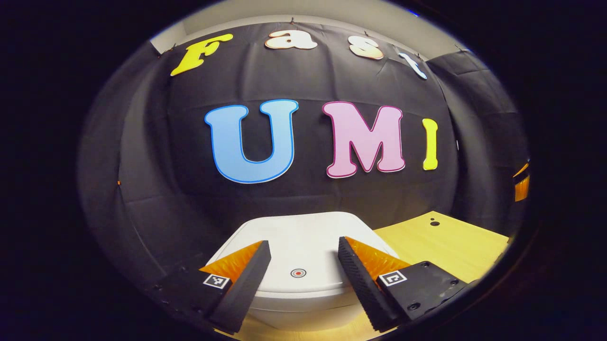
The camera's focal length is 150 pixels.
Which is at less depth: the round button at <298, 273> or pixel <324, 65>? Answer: The round button at <298, 273>.
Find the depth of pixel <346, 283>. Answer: About 9.6 centimeters.
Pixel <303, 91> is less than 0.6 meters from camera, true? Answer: Yes.
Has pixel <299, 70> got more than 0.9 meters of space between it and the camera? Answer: No.
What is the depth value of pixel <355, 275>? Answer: About 8.5 centimeters.
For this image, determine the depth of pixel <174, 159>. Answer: About 42.5 centimeters.
